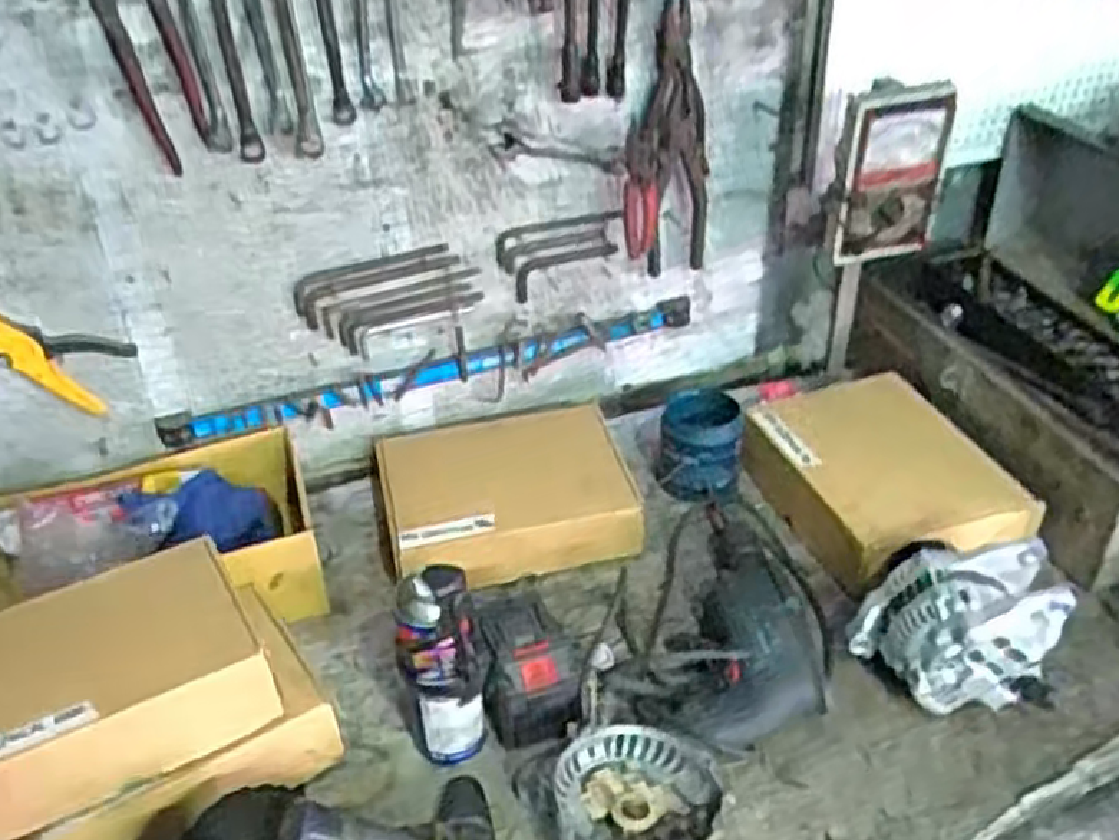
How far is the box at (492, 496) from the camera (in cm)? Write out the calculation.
Endpoints: (382, 526), (635, 479)
Physical span ~ 29.3 cm
Apparent span = sqrt((635 - 382)**2 + (526 - 479)**2) = 257 px
Focal length ~ 1070 px
Distance = focal length * physical span / apparent span = 1070 * 29.3 / 257 = 122.0 cm
